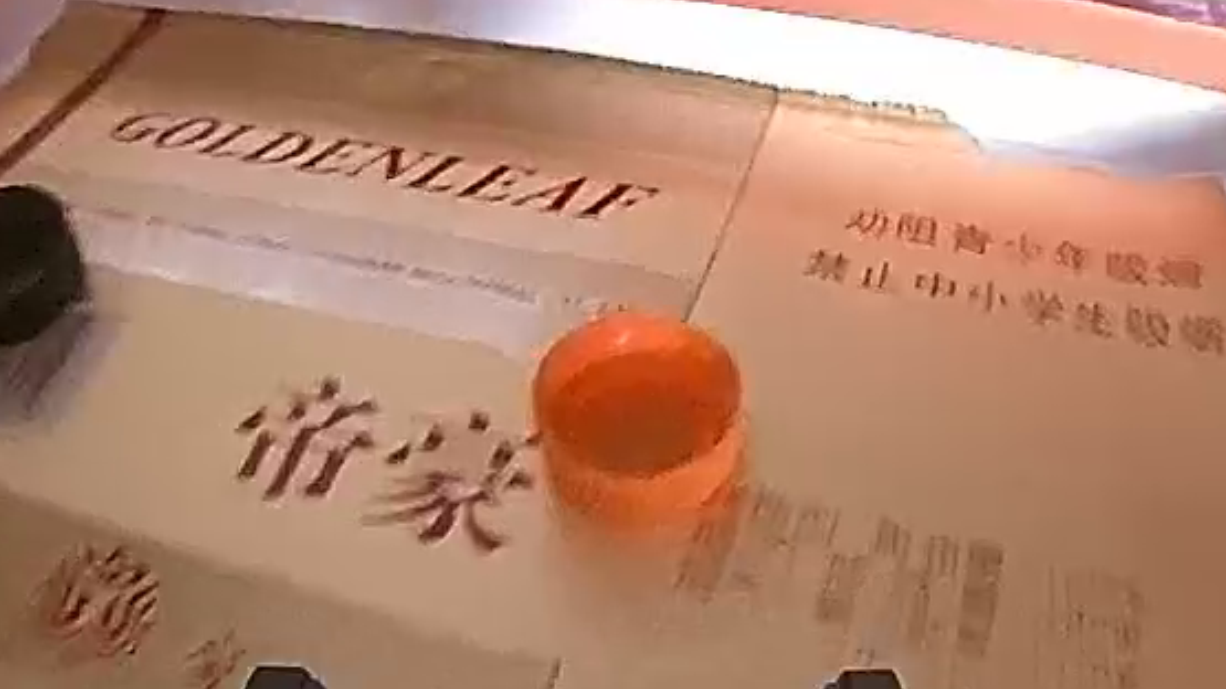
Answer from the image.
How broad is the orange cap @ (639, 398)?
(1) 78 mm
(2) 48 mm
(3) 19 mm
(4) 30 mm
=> 4
